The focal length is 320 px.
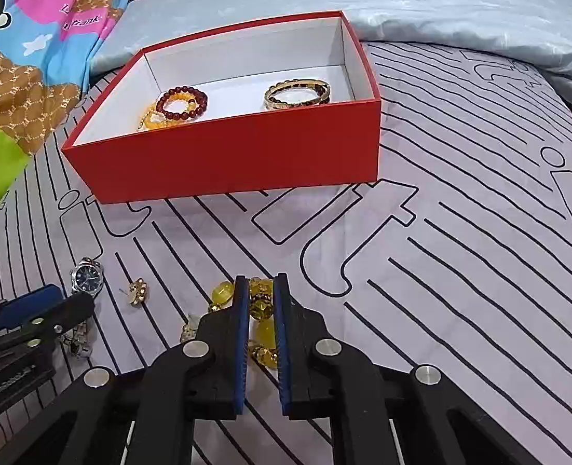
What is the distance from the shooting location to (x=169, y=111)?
1.012ft

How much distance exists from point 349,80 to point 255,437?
0.308m

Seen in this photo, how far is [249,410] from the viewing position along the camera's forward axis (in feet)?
0.477

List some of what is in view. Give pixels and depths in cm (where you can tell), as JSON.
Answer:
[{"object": "gold bangle", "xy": [297, 95]}, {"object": "dark red bead bracelet", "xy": [185, 103]}, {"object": "open red box", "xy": [240, 165], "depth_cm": 20.4}]

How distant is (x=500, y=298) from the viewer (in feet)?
0.499

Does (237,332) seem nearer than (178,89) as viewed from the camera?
Yes

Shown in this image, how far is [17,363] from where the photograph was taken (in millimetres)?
93

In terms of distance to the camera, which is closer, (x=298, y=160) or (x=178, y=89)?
(x=298, y=160)

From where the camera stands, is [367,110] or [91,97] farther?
[91,97]

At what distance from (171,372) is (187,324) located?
11.8cm

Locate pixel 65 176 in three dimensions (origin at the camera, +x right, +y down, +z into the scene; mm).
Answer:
(-235, -57, 281)

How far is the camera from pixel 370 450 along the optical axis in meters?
0.046

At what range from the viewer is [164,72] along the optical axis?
0.321 meters

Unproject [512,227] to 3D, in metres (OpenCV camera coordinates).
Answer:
(0.149, 0.000, 0.173)

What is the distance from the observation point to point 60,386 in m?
0.157

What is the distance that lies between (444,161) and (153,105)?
29.8cm

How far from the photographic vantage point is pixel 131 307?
0.617ft

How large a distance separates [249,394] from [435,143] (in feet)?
0.707
